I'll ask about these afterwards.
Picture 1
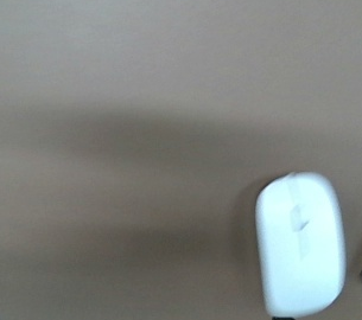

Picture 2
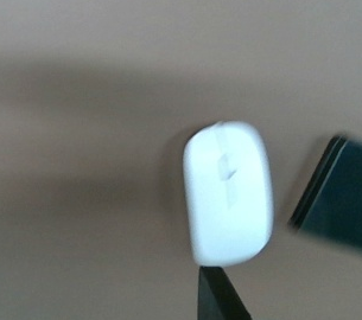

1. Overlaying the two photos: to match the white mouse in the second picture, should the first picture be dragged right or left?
left
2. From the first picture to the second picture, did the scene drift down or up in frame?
up
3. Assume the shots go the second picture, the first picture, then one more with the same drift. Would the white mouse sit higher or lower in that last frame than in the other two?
lower
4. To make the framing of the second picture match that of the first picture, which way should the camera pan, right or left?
left
